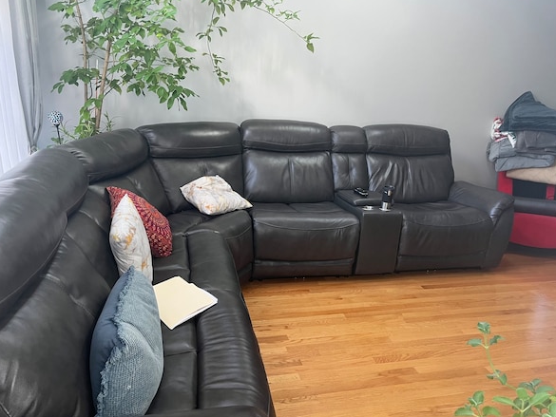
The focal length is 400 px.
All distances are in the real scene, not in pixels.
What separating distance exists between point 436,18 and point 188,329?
11.1 ft

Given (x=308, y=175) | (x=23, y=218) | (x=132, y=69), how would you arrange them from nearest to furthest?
(x=23, y=218), (x=132, y=69), (x=308, y=175)

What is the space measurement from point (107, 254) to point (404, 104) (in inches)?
117

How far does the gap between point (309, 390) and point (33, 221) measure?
4.45 ft

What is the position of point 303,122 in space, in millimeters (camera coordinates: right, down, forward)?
(216, -727, 3304)

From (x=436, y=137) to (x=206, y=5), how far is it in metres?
2.22

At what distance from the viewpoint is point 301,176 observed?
3181 millimetres

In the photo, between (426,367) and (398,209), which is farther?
(398,209)

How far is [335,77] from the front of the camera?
3.44 m

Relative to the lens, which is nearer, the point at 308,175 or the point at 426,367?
the point at 426,367

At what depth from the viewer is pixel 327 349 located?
2128 millimetres

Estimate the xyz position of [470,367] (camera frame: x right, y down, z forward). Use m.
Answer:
(1.00, 0.82, 2.05)

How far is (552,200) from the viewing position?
3321 mm

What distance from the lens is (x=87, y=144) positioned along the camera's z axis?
2.10 meters

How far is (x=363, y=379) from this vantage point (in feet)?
6.33

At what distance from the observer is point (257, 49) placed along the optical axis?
3254 mm

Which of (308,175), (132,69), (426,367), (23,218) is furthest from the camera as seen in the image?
(308,175)

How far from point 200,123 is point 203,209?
743mm

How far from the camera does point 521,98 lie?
3743mm

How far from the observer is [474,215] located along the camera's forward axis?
2.96 metres

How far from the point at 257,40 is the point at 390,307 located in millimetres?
2314

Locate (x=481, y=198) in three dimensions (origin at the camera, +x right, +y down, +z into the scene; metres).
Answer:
(1.61, -0.08, 3.12)

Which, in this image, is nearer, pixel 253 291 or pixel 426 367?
pixel 426 367
